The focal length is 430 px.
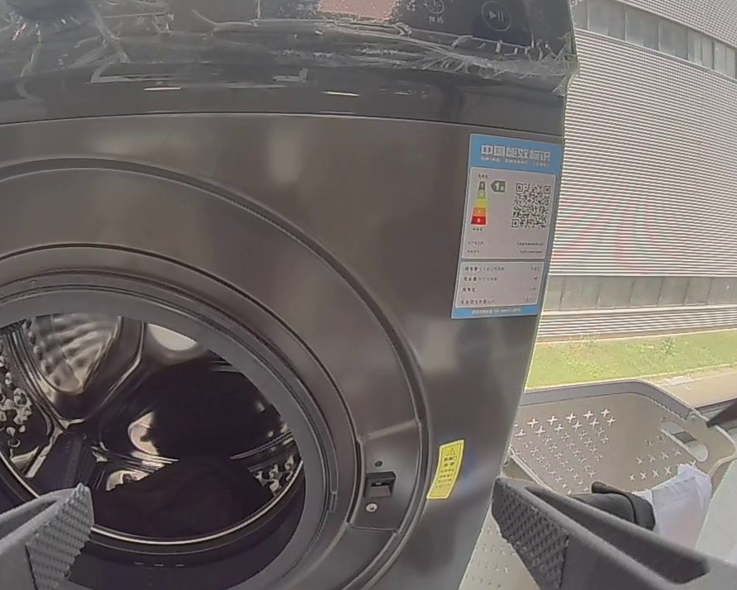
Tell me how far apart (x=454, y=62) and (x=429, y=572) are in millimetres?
384

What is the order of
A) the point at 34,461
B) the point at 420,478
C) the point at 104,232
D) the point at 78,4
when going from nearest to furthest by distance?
1. the point at 78,4
2. the point at 104,232
3. the point at 420,478
4. the point at 34,461

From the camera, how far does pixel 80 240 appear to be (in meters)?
0.193

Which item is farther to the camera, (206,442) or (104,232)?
(206,442)

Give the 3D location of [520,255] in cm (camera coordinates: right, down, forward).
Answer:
(9.3, -2.3, 26.0)

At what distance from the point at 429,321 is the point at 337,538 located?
0.618ft

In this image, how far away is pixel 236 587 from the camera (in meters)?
0.310

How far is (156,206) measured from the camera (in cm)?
19.7

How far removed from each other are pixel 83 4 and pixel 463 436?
1.121 ft

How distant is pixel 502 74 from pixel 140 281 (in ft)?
0.730

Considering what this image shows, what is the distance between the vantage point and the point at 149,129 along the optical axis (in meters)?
0.180

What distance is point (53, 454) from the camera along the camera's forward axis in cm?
45.3

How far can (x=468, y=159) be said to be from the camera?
0.753 feet

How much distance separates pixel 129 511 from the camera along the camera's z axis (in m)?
0.417

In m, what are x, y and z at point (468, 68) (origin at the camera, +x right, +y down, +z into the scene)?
(0.053, -0.113, 0.201)

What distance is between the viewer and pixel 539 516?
8.7 cm

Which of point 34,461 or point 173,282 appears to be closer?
point 173,282

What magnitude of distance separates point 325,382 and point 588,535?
0.199 metres

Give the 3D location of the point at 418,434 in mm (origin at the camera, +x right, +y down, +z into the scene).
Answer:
(35, 94, 289)

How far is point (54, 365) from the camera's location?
19.42 inches

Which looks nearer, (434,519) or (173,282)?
(173,282)

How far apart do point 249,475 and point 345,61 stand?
0.506 metres

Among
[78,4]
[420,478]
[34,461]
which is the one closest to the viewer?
[78,4]
